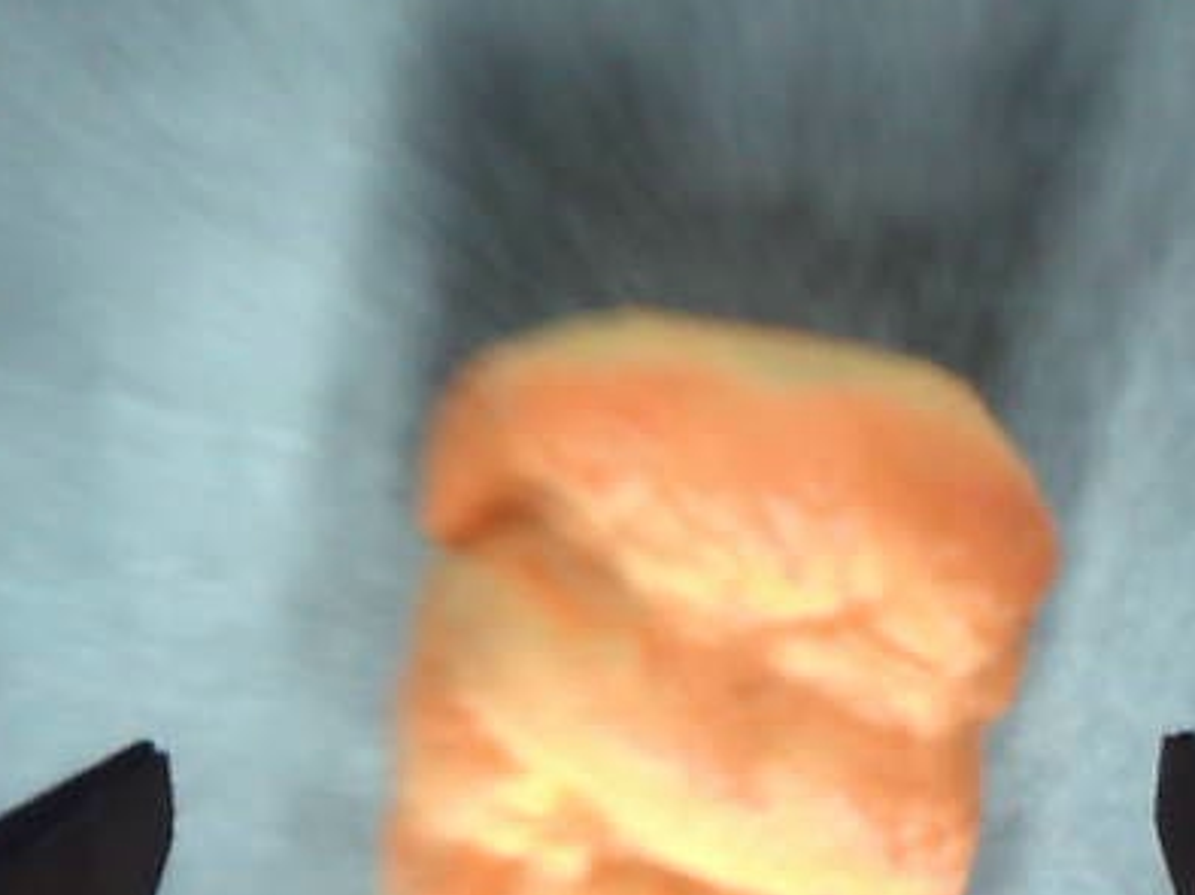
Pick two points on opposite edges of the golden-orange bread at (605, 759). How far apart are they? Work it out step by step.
True size ≈ 5.6 cm
Endpoints: (400, 737), (981, 802)
Size in pixels = √((981 − 400)² + (802 − 737)²) = 585 px
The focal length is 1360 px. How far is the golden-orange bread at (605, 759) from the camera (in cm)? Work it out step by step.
Depth = focal length × true size / size in pixels = 1360 × 5.6 / 585 = 13.0 cm
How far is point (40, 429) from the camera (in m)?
0.161
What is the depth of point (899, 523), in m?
0.118
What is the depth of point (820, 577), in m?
0.119
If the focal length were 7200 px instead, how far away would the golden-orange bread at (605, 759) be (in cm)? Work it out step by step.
Depth = focal length × true size / size in pixels = 7200 × 5.6 / 585 = 68.9 cm
